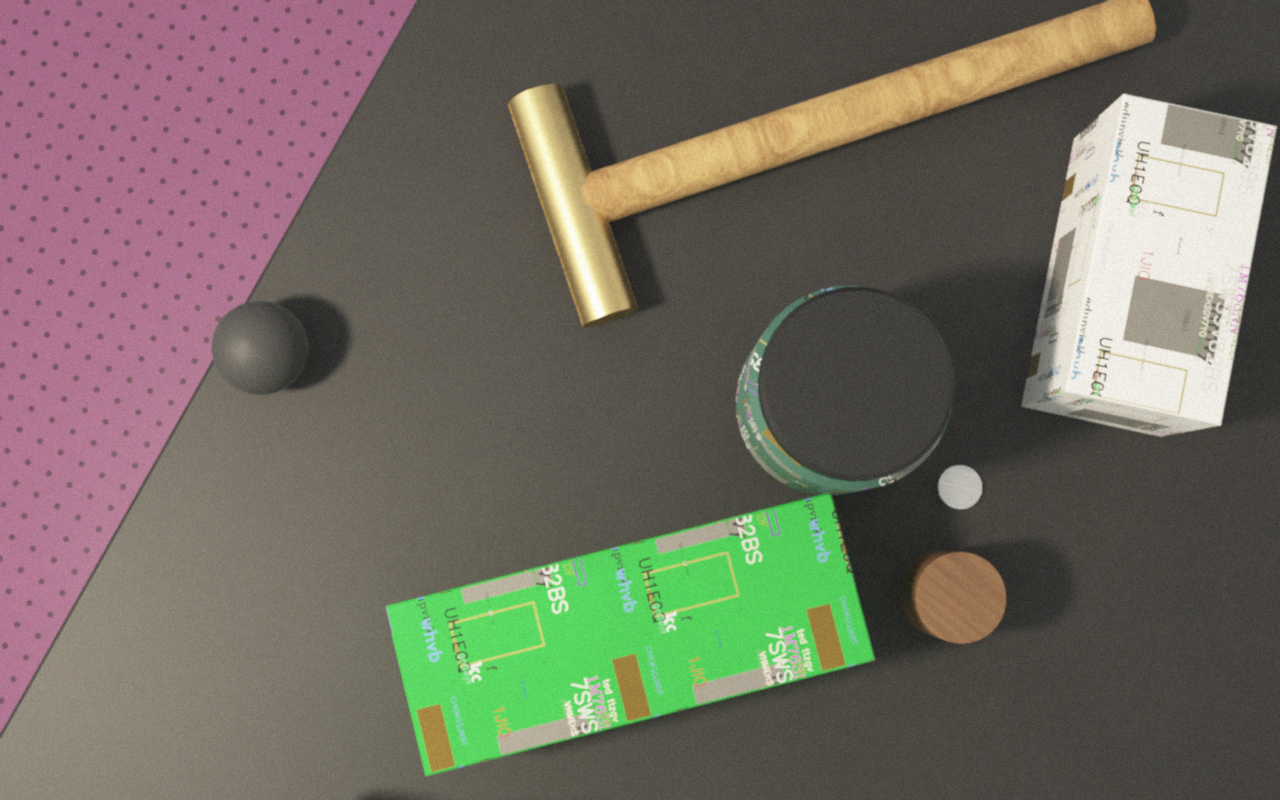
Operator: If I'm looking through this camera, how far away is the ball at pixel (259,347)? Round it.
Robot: 68 cm
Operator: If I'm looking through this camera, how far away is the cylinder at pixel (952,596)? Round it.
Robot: 67 cm
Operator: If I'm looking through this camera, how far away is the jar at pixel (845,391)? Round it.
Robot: 61 cm
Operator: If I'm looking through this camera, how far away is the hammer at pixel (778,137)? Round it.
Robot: 71 cm
